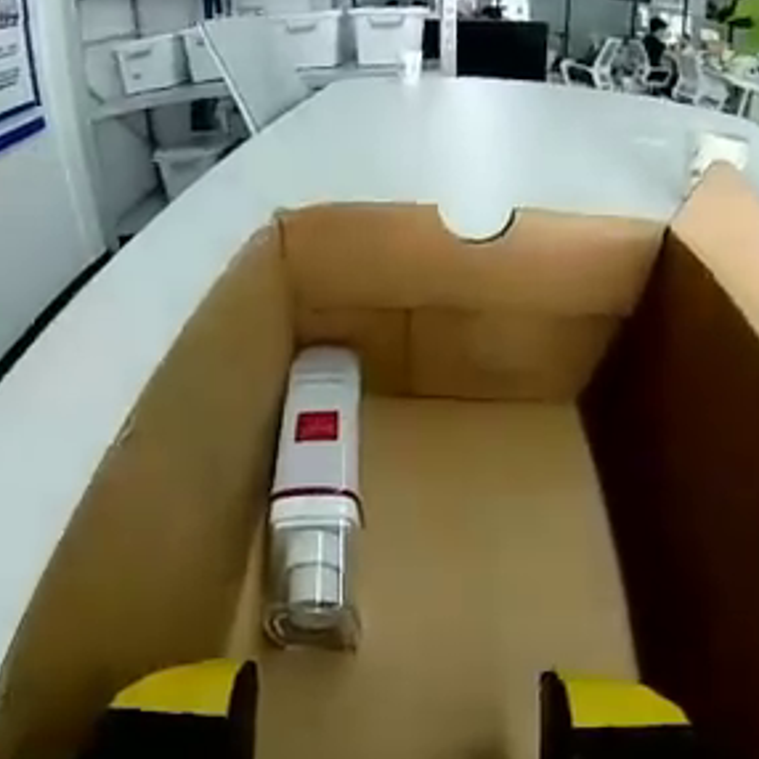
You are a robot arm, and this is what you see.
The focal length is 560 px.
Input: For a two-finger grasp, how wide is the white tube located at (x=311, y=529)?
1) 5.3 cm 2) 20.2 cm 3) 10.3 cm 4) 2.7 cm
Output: 4) 2.7 cm
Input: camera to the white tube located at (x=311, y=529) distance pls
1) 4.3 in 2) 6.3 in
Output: 2) 6.3 in
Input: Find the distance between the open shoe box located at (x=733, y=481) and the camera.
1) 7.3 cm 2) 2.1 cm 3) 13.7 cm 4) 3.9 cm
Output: 3) 13.7 cm
